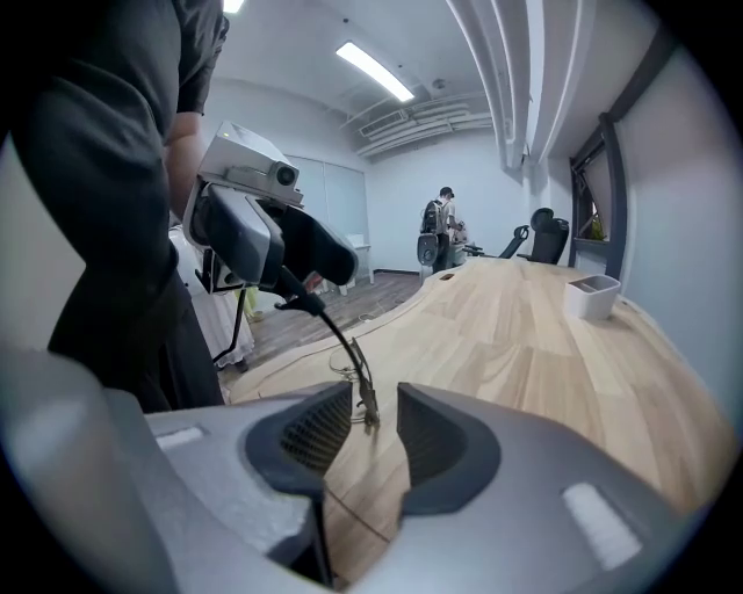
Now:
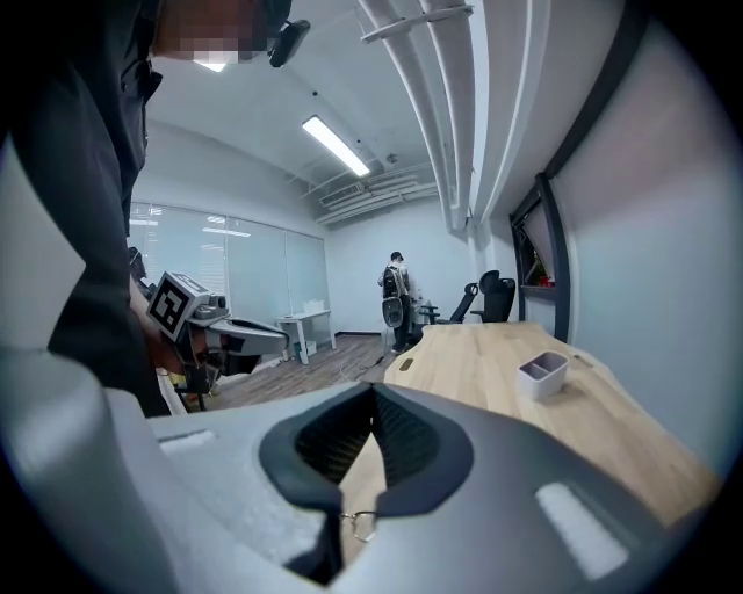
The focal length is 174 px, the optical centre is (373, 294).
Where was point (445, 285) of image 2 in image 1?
[493, 228]
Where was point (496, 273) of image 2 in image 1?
[549, 211]
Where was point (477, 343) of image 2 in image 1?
[523, 272]
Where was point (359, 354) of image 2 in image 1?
[396, 289]
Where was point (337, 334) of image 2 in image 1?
[375, 271]
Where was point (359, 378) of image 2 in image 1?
[393, 312]
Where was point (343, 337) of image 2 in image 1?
[381, 274]
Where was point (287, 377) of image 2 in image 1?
[327, 305]
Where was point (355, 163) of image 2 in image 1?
[398, 88]
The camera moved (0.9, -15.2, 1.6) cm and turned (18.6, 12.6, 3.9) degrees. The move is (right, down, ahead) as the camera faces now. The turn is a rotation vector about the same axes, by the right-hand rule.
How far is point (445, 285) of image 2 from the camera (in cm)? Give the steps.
Match in image 1: (493, 228)
Lens distortion: too large to triangulate
Estimated depth ≈ 330.5 cm
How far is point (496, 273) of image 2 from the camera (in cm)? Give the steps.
Match in image 1: (549, 211)
Lens distortion: too large to triangulate
Estimated depth ≈ 129.5 cm
